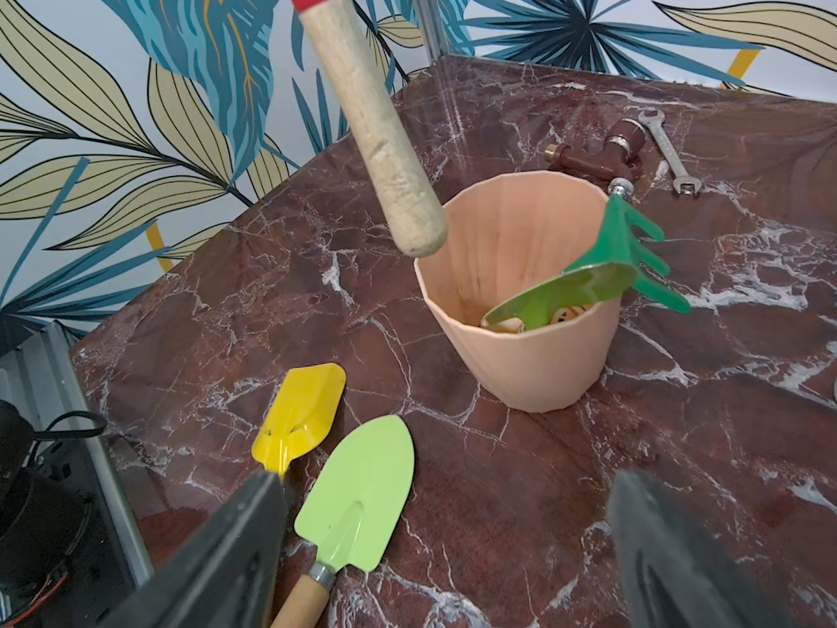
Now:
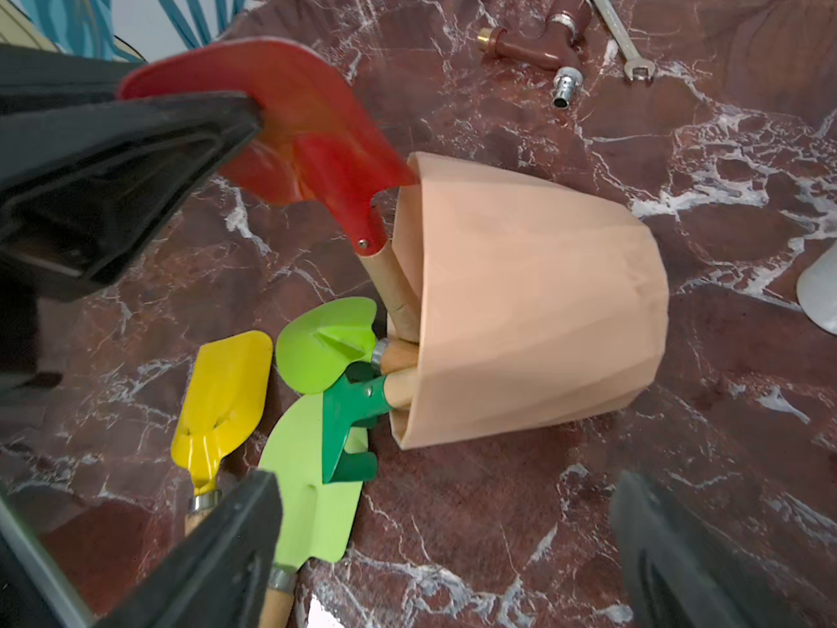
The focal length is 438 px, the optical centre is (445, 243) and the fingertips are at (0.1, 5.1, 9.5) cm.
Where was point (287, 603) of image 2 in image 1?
[323, 600]
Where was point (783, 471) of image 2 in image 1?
[815, 563]
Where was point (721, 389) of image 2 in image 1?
[752, 472]
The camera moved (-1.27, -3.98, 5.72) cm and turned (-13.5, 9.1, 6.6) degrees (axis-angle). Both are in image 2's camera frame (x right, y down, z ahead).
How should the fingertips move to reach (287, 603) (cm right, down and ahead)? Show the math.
In image 1: (323, 600)
Lens distortion: small
With the camera's turn undone = (323, 600) rotated by (13.5, -9.1, -6.6) degrees = (302, 479)
Parallax in y = 479 - 603 = -124 px
Pixels from centre = 479 - 243 = 236 px
Depth = (focal length * move down - pixels from centre * move ahead) / parallax = (438 * (-3.98) - 236 * 5.72) / (-124) = (-1743.24 - 1349.92) / (-124) = -3093.16 / (-124) = 24.9 cm
Right of the camera ≈ -9.0 cm
Down from the camera ≈ 19.2 cm
From the fingertips = (right, down, depth) - fingertips = (-9.0, 19.2, 24.9) - (0.1, 5.1, 9.5) = (-9.1, 14.1, 15.4) cm
Between the fingers? no
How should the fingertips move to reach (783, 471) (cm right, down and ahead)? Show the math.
In image 1: (815, 563)
Lens distortion: small
With the camera's turn undone = (815, 563) rotated by (13.5, -9.1, -6.6) degrees = (699, 372)
Parallax in y = 372 - 471 = -99 px
Pixels from centre = 372 - 243 = 129 px
Depth = (focal length * move down - pixels from centre * move ahead) / parallax = (438 * (-3.98) - 129 * 5.72) / (-99) = (-1743.24 - 737.88) / (-99) = -2481.12 / (-99) = 25.1 cm
Right of the camera ≈ 19.5 cm
Down from the camera ≈ 12.3 cm
From the fingertips = (right, down, depth) - fingertips = (19.5, 12.3, 25.1) - (0.1, 5.1, 9.5) = (19.4, 7.2, 15.6) cm
Between the fingers? no
